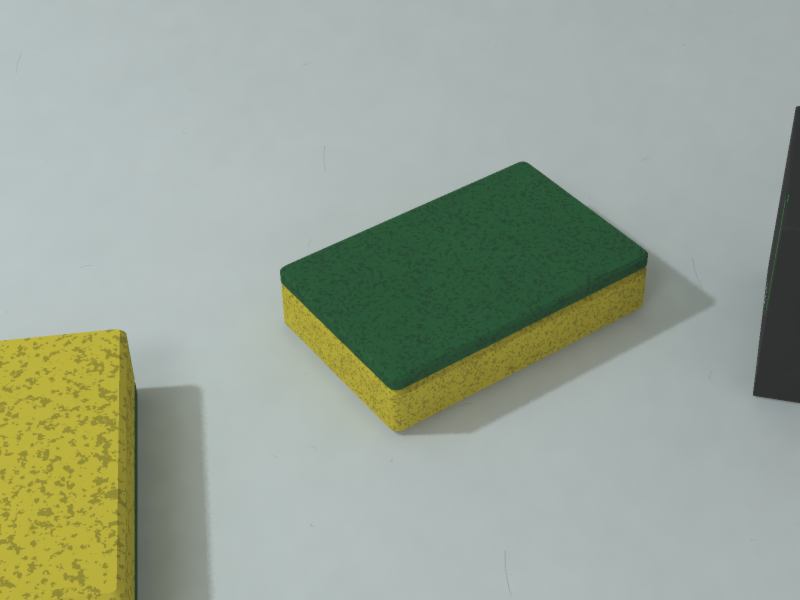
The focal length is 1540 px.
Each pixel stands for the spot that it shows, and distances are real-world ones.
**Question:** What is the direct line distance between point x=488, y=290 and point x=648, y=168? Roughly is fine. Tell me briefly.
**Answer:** About 128 millimetres apart.

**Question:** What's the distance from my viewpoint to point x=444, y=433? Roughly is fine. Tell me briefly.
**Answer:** Its depth is about 507 millimetres.

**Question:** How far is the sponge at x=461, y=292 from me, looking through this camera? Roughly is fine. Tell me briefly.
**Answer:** The depth is 522 millimetres.

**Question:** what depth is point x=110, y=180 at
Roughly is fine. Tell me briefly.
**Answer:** 620 millimetres.

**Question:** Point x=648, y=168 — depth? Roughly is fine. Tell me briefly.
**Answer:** I'd say 618 millimetres.

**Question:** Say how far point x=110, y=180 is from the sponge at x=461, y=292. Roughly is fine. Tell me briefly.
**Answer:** Estimated: 175 millimetres.

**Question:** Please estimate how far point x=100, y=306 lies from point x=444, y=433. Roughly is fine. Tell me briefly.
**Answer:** Close to 141 millimetres.

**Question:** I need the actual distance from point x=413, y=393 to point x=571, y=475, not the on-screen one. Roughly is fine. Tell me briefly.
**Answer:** Estimated: 57 millimetres.

